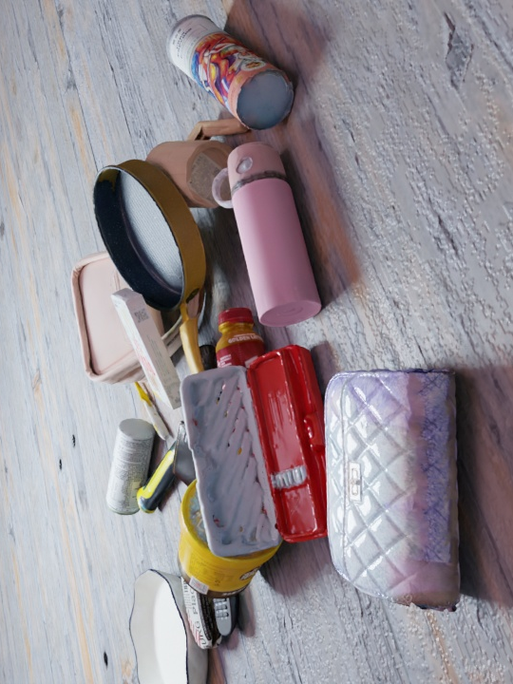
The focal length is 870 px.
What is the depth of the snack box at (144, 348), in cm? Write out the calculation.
Edge pixels: (125, 288), (178, 408)
Physical span across the view ≈ 17.1 cm
Span in pixels = √((178 - 125)² + (408 - 288)²) = 131 px
Distance from the camera = focal length · physical span / span in pixels = 870 · 17.1 / 131 = 113.6 cm
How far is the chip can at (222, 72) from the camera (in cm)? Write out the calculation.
Edge pixels: (175, 24), (286, 118)
Physical span across the view ≈ 16.9 cm
Span in pixels = √((286 - 175)² + (118 - 24)²) = 145 px
Distance from the camera = focal length · physical span / span in pixels = 870 · 16.9 / 145 = 101.4 cm
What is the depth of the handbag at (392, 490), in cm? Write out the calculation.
Edge pixels: (389, 370), (395, 603)
Physical span across the view ≈ 19.9 cm
Span in pixels = √((395 - 389)² + (603 - 370)²) = 233 px
Distance from the camera = focal length · physical span / span in pixels = 870 · 19.9 / 233 = 74.3 cm
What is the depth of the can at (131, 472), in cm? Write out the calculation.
Edge pixels: (138, 418), (120, 514)
Physical span across the view ≈ 15.1 cm
Span in pixels = √((138 - 120)² + (514 - 418)²) = 98 px
Distance from the camera = focal length · physical span / span in pixels = 870 · 15.1 / 98 = 134.1 cm
